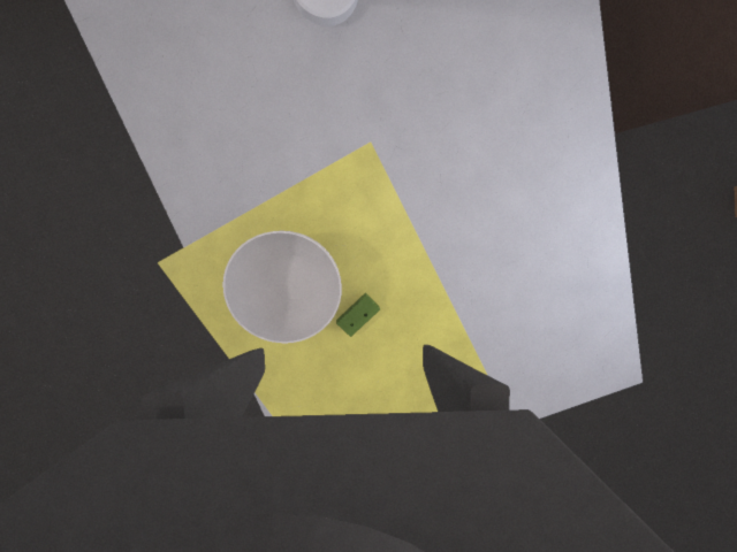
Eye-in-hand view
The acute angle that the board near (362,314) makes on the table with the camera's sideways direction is 43 degrees.
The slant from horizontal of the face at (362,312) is 3 degrees.
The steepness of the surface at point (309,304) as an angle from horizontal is 41 degrees.
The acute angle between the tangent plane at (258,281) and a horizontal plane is 41 degrees.
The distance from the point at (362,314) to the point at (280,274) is 142 mm.
